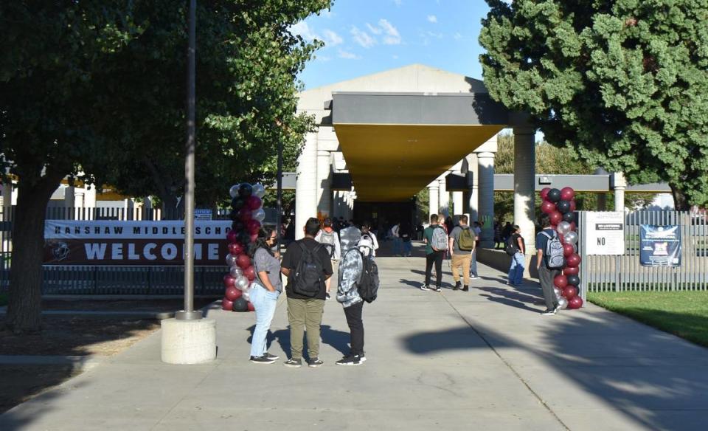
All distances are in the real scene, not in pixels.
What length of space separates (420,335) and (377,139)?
15.5 m

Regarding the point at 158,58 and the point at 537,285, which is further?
the point at 537,285

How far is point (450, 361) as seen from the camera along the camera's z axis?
9.34m

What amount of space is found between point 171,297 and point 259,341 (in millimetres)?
8531

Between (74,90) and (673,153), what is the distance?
15.6m

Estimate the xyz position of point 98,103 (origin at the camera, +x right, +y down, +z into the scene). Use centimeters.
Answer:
(-351, -154, 1025)

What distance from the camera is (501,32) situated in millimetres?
22547

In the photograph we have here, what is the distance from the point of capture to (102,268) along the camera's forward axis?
17047 millimetres

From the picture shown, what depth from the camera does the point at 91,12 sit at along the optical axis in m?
8.43

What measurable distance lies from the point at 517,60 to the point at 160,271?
40.7 ft

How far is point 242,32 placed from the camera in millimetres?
12188

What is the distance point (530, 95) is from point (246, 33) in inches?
440

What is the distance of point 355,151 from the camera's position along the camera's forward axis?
30.2 meters

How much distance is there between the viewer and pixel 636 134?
2008cm

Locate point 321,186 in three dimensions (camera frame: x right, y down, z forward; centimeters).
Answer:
(-172, -153, 3916)

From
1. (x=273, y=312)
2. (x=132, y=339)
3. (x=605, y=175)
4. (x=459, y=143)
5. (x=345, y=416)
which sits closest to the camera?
(x=345, y=416)

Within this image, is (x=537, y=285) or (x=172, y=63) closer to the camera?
(x=172, y=63)

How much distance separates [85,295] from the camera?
55.6 feet

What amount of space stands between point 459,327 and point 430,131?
12835mm

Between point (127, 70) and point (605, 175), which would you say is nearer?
point (127, 70)

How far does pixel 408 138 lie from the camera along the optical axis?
84.7 ft

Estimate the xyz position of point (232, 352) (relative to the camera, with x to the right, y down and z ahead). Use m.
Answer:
(-1.61, 1.82, 9.91)

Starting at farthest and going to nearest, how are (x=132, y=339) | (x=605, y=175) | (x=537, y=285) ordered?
(x=605, y=175), (x=537, y=285), (x=132, y=339)
